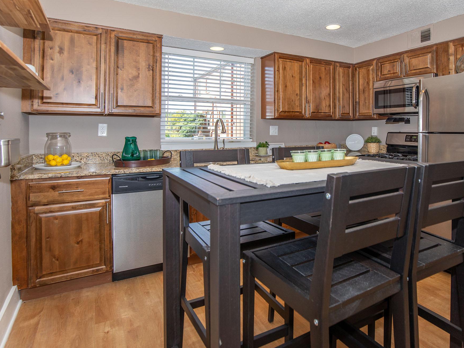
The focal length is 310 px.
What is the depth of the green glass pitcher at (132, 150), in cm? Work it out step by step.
Endpoints: (130, 136), (130, 160)
Actual span ≈ 21.8 cm
Apparent span = 160 − 136 = 24 px
Depth = focal length × actual span / apparent span = 310 × 21.8 / 24 = 281.6 cm
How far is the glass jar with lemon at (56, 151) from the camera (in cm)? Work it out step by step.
Endpoints: (57, 132), (57, 166)
Actual span ≈ 27.9 cm
Apparent span = 166 − 132 = 34 px
Depth = focal length × actual span / apparent span = 310 × 27.9 / 34 = 254.4 cm
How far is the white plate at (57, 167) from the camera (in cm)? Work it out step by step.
Endpoints: (33, 167), (82, 163)
Actual span ≈ 37.7 cm
Apparent span = √((82 − 33)² + (167 − 163)²) = 49 px
Depth = focal length × actual span / apparent span = 310 × 37.7 / 49 = 238.5 cm
